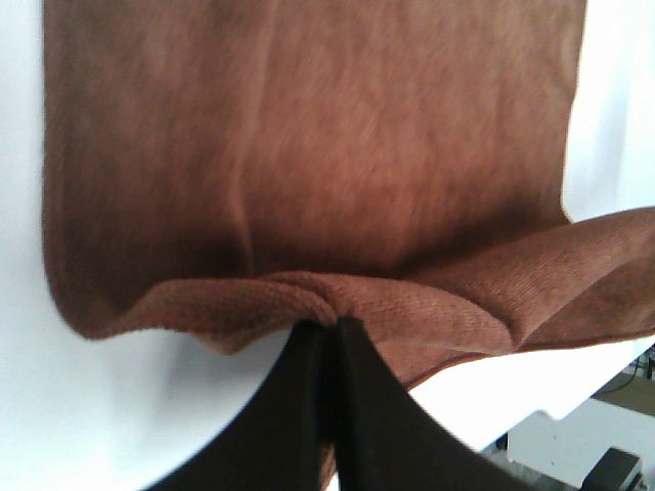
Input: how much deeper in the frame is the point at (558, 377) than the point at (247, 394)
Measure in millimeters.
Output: 215
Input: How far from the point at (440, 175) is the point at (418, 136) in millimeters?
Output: 26
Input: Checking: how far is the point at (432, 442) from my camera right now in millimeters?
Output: 70
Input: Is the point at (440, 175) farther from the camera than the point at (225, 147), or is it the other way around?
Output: point at (440, 175)
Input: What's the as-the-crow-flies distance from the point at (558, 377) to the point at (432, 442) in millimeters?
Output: 375
